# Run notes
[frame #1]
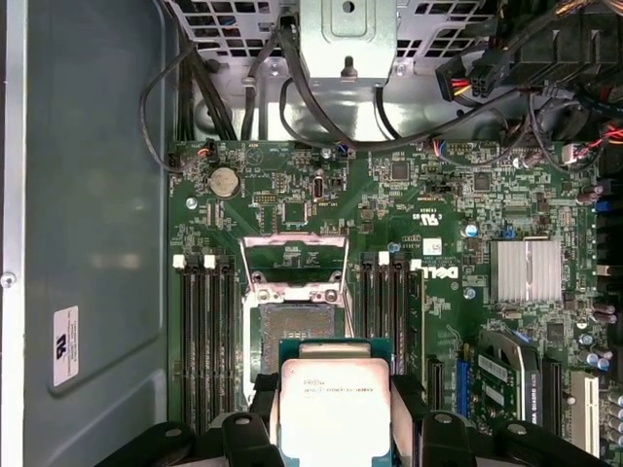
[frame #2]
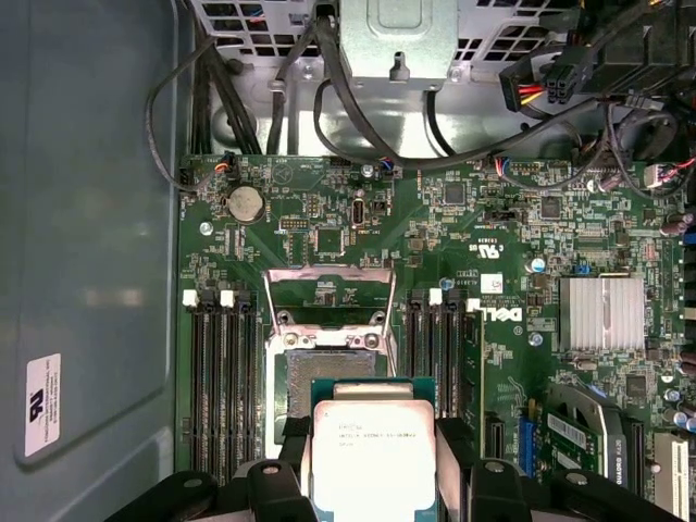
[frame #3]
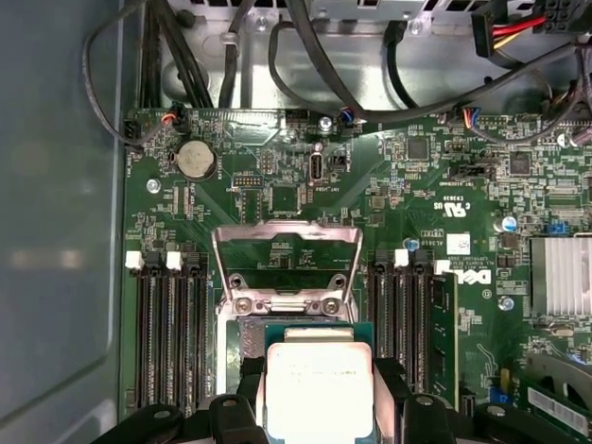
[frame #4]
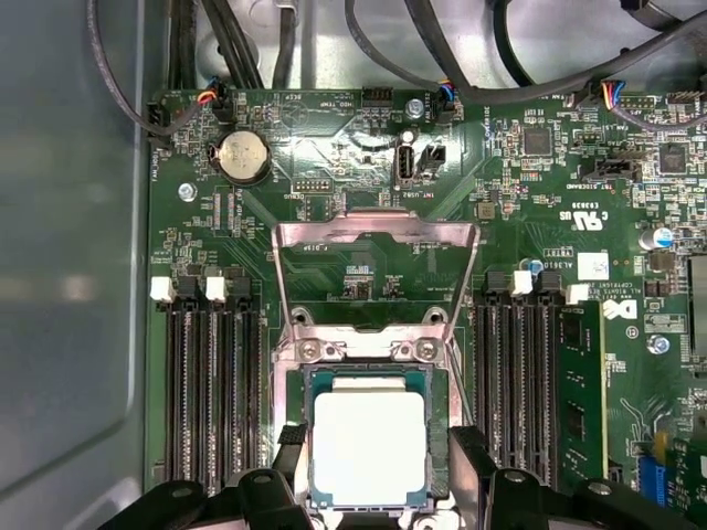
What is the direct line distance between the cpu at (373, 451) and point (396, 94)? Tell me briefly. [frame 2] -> Roughly 21 centimeters in a straight line.
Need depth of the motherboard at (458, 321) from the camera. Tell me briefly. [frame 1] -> 27 centimeters.
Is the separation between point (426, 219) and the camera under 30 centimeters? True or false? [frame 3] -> True
